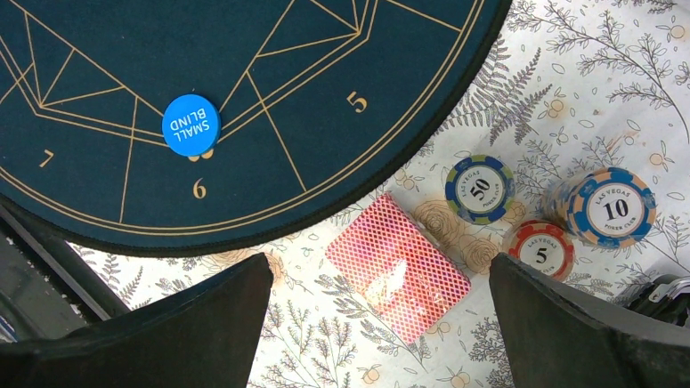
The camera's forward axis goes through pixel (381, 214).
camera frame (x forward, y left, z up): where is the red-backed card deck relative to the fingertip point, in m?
(0.127, -0.021, -0.030)

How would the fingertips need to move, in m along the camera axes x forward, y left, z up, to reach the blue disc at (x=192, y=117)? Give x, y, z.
(0.161, 0.152, 0.097)

